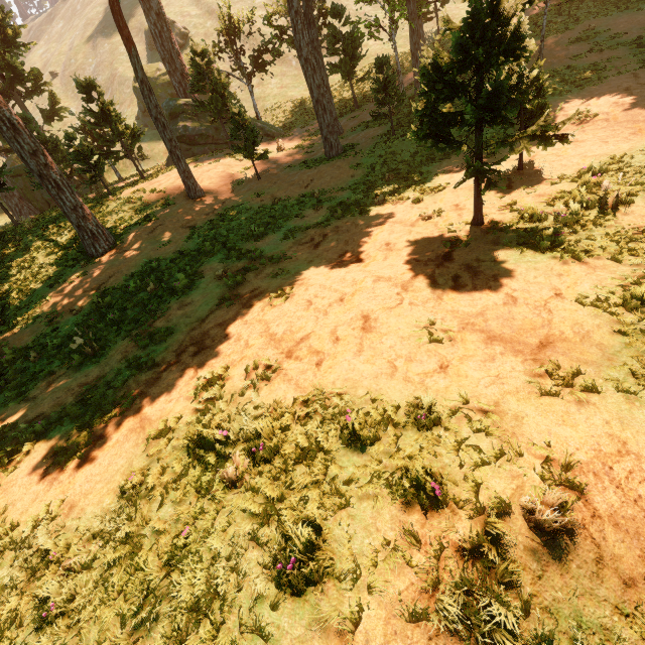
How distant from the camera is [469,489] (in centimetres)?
359

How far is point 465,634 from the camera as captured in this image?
2861mm

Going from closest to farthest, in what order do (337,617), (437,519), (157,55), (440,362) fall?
(337,617) < (437,519) < (440,362) < (157,55)

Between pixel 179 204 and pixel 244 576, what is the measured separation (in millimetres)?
17456

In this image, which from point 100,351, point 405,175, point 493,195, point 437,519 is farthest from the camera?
point 405,175

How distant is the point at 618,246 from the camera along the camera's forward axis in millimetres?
6723

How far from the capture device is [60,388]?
8594mm

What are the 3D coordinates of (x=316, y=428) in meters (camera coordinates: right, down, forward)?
(-0.08, 1.56, 4.72)

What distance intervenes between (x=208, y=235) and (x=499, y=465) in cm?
1380

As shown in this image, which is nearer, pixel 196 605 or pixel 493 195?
pixel 196 605

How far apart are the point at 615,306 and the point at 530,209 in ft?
14.5

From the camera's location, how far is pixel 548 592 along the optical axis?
10.4ft

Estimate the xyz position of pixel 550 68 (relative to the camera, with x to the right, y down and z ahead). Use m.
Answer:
(12.55, -13.99, 17.73)

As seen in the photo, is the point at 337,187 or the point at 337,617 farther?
the point at 337,187

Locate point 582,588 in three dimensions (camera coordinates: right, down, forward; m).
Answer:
(2.57, 2.63, 3.19)

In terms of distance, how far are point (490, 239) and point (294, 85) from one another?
1374 inches

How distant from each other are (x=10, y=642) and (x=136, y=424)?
3.05 metres

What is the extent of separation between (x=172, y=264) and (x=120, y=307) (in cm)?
273

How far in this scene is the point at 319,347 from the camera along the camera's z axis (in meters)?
6.27

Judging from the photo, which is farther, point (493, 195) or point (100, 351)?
point (493, 195)

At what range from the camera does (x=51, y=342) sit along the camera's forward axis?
10500mm

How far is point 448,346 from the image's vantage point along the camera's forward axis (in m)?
5.60

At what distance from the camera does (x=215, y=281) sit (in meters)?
10.7
